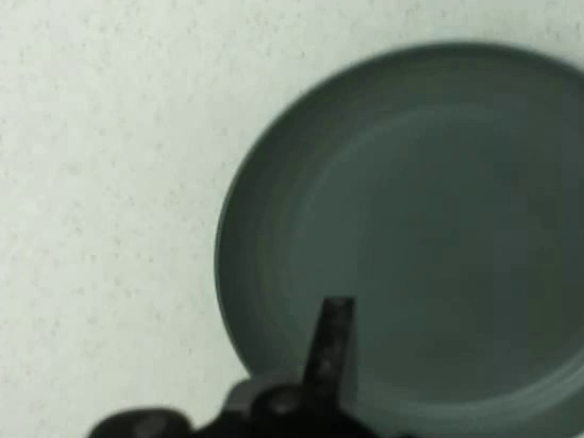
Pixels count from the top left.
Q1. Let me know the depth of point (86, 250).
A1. About 46.5 centimetres.

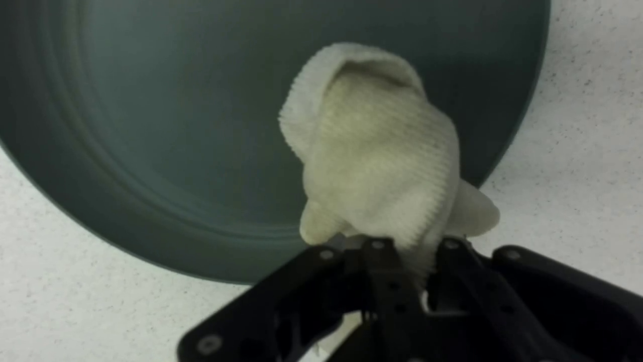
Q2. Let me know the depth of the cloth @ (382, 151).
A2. About 12.9 centimetres.

